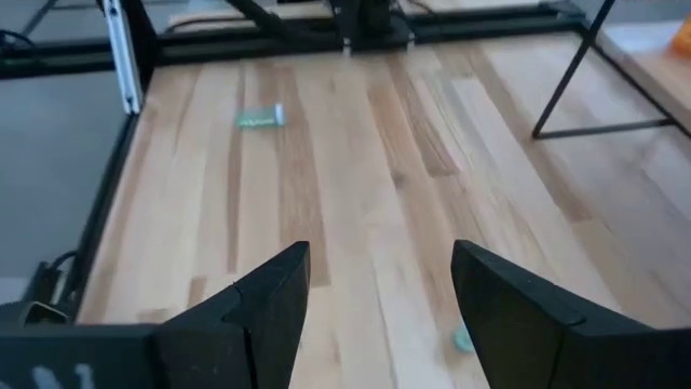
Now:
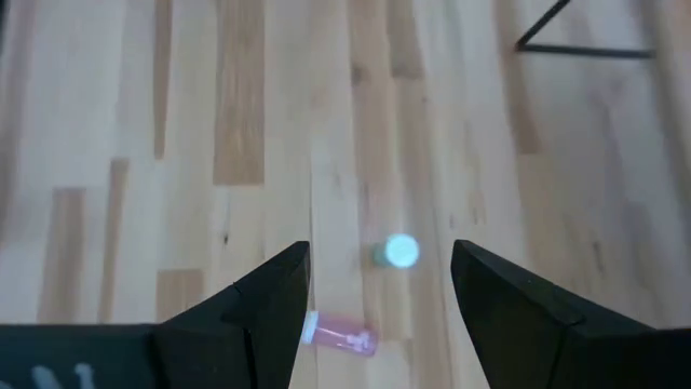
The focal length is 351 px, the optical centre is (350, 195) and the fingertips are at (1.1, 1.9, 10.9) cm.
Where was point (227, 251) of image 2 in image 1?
[303, 355]
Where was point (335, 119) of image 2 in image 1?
[387, 218]
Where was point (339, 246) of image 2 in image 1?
[416, 337]
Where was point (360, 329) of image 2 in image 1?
out of view
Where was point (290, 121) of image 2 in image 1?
[348, 226]
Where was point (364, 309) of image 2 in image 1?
out of view
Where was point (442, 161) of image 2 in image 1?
[497, 239]
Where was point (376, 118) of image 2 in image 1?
[424, 211]
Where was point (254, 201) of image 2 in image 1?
[324, 303]
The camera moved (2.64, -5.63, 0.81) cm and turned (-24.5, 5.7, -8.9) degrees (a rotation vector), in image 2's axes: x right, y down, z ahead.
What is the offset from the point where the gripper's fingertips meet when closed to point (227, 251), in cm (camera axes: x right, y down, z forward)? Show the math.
Match in image 1: (303, 355)
Lens distortion: small
Without the rotation = (303, 355) rotated by (24.5, -5.7, 8.9) degrees = (261, 186)
Disparity in y = 186 - 251 = -65 px
Pixels from centre = 186 - 195 = -9 px
Depth = (focal length * move down - pixels from centre * move ahead) / disparity = (351 * (-5.63) - (-9) * 0.81) / (-65) = (-1976.13 - (-7.29)) / (-65) = -1968.84 / (-65) = 30.3 cm
Right of the camera = (x - centre x) * depth / focal length = (227 - 350) * 30.3 / 351 = -10.6 cm
Down from the camera = (y - centre y) * depth / focal length = (251 - 195) * 30.3 / 351 = 4.8 cm
Offset = (right, down, depth) - fingertips = (-10.6, 4.8, 30.3) - (1.1, 1.9, 10.9) = (-11.7, 2.9, 19.4) cm
If I closed now, would that point be between the fingertips? no
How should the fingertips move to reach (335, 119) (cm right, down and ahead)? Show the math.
Match in image 1: (387, 218)
Lens distortion: small
Without the rotation = (387, 218) rotated by (24.5, -5.7, 8.9) degrees = (361, 66)
Disparity in y = 66 - 119 = -53 px
Pixels from centre = 66 - 195 = -129 px
Depth = (focal length * move down - pixels from centre * move ahead) / disparity = (351 * (-5.63) - (-129) * 0.81) / (-53) = (-1976.13 - (-104.49)) / (-53) = -1871.64 / (-53) = 35.3 cm
Right of the camera = (x - centre x) * depth / focal length = (335 - 350) * 35.3 / 351 = -1.5 cm
Down from the camera = (y - centre y) * depth / focal length = (119 - 195) * 35.3 / 351 = -7.6 cm
Offset = (right, down, depth) - fingertips = (-1.5, -7.6, 35.3) - (1.1, 1.9, 10.9) = (-2.6, -9.5, 24.4) cm
If I closed now, would that point be between the fingertips? no
